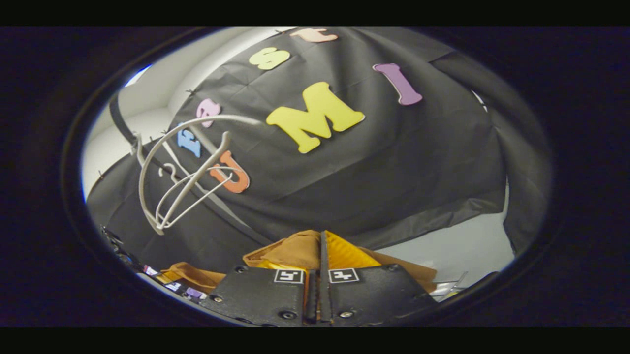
[INFO] larger camera distance the surface at x=303, y=136 or the surface at x=216, y=246: The surface at x=216, y=246
[INFO] depth of the surface at x=376, y=163: 68.5 centimeters
[INFO] dist the surface at x=303, y=136 to the surface at x=216, y=246: 110.6 centimeters
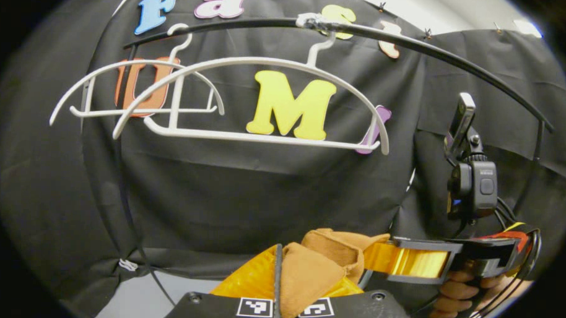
[INFO] larger camera distance the surface at x=261, y=20 or the surface at x=155, y=98: The surface at x=155, y=98
[INFO] depth of the surface at x=142, y=54: 57.7 centimeters
[INFO] dist the surface at x=396, y=176 to the surface at x=261, y=20: 99.3 centimeters
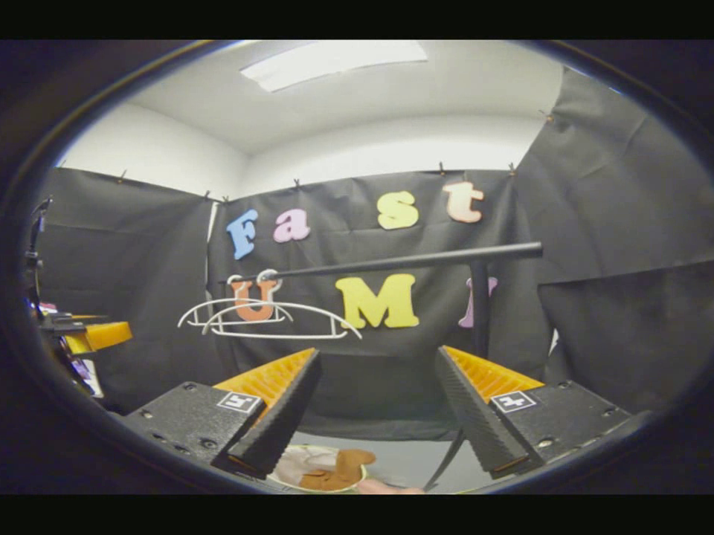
[INFO] larger camera distance the surface at x=490, y=196 or the surface at x=358, y=394: The surface at x=358, y=394
[INFO] depth of the surface at x=237, y=348: 102.6 centimeters
[INFO] dist the surface at x=358, y=394 to the surface at x=397, y=333: 47.1 centimeters
